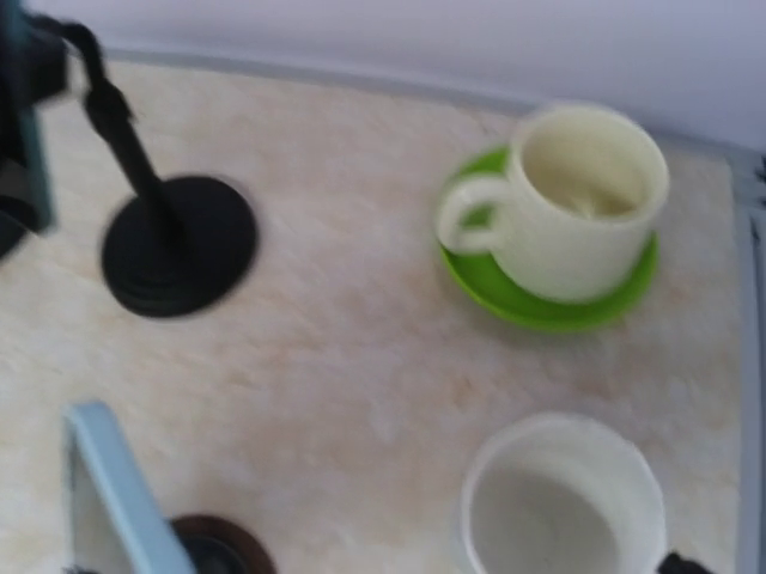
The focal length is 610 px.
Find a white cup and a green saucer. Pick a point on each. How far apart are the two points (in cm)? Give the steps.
White cup: at (578, 197), depth ≈ 39.5 cm
Green saucer: at (476, 274), depth ≈ 39.2 cm
Offset across the image ≈ 8.7 cm
Depth offset = 39.5 - 39.2 = 0.3 cm
Straight-line distance = √(offset across the image² + depth offset²) = √(8.7² + 0.3²) = 8.7 cm
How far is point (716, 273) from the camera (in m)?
0.399
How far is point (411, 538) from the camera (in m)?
0.322
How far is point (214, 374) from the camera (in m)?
0.371
